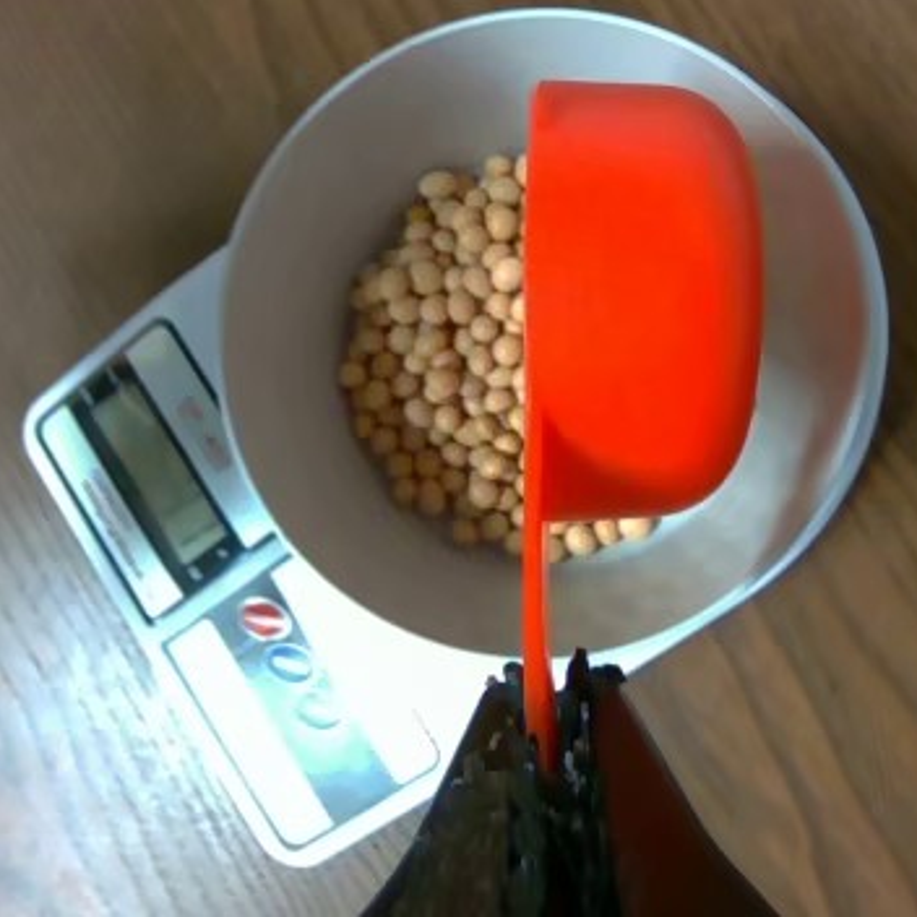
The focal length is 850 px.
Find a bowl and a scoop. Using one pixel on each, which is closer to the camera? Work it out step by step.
Bowl: pixel (428, 108), depth ≈ 16.8 cm
Scoop: pixel (644, 222), depth ≈ 9.5 cm
Depths: 9.5 < 16.8
Closer: scoop
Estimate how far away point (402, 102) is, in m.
0.165
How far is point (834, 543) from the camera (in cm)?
22.4
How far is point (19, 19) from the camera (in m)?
0.255
